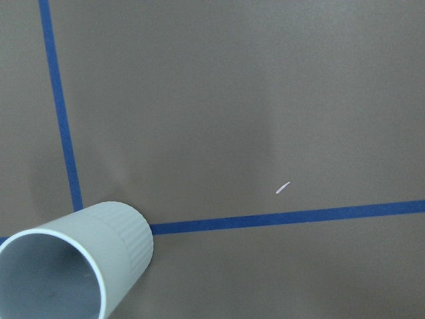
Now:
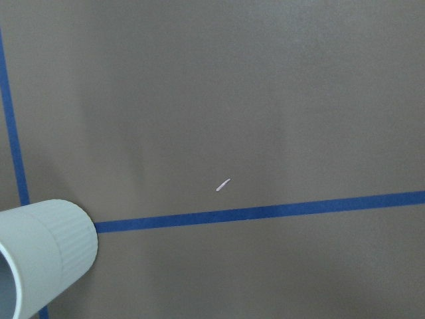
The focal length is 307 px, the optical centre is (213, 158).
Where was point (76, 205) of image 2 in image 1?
[131, 207]
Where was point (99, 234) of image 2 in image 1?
[154, 236]
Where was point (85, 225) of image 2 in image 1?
[143, 227]
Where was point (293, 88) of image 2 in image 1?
[356, 92]
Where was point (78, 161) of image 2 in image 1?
[134, 164]
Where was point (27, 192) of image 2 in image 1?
[80, 194]
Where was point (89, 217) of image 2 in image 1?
[145, 219]
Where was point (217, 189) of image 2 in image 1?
[276, 192]
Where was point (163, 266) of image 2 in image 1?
[219, 268]
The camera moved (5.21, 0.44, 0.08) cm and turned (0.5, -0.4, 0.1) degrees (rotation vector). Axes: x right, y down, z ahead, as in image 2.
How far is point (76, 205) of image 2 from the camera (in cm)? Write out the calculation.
Same point in image 1: (131, 207)
Lens distortion: small
With the camera's turn undone = (131, 207) rotated by (-0.5, 0.4, -0.1) degrees = (133, 210)
Shift in x = 133 - 76 = 57 px
Pixels from centre = 133 - 213 = -80 px
Depth = (focal length · move right - pixels from centre · move ahead) / shift = (307 · 5.21 - (-80) · 0.08) / 57 = (1599.47 - (-6.4)) / 57 = 1605.87 / 57 = 28.2 cm
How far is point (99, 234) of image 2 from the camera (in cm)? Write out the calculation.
Same point in image 1: (154, 236)
Lens distortion: small
With the camera's turn undone = (154, 236) rotated by (-0.5, 0.4, -0.1) degrees = (156, 239)
Shift in x = 156 - 99 = 57 px
Pixels from centre = 156 - 213 = -57 px
Depth = (focal length · move right - pixels from centre · move ahead) / shift = (307 · 5.21 - (-57) · 0.08) / 57 = (1599.47 - (-4.56)) / 57 = 1604.03 / 57 = 28.1 cm
